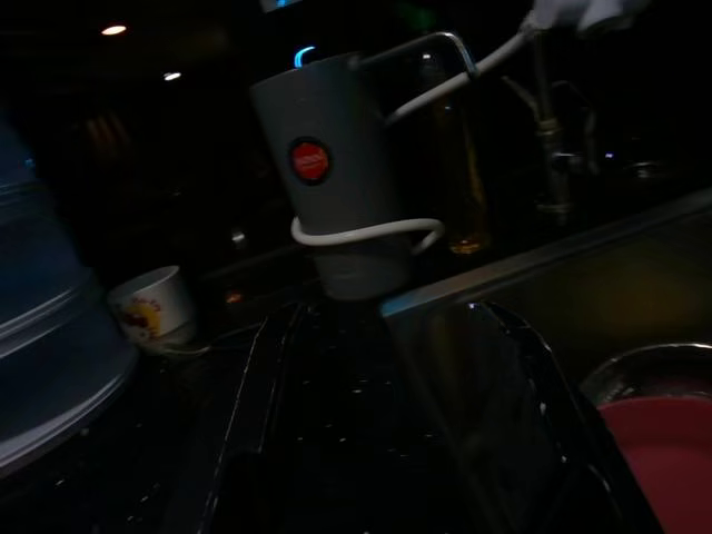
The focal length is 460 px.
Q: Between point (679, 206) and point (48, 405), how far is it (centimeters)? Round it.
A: 69 cm
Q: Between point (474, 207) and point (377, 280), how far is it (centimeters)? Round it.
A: 14 cm
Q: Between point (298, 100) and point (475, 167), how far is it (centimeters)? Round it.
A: 20 cm
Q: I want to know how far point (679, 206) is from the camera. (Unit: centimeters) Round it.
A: 51 cm
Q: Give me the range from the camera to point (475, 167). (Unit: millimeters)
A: 490 mm
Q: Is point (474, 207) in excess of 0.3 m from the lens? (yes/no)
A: yes
